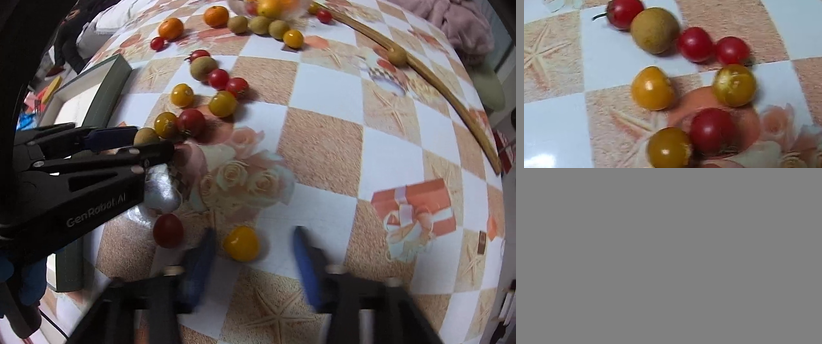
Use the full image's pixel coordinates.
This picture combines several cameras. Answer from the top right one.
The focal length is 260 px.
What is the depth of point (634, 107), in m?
0.141
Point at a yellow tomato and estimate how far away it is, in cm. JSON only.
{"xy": [670, 151], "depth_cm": 11.2}
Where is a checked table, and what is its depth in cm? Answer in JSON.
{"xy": [730, 3], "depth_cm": 16.6}
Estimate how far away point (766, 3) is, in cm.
16.7
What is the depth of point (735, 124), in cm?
13.7
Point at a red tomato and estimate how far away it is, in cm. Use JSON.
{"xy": [712, 131], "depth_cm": 11.7}
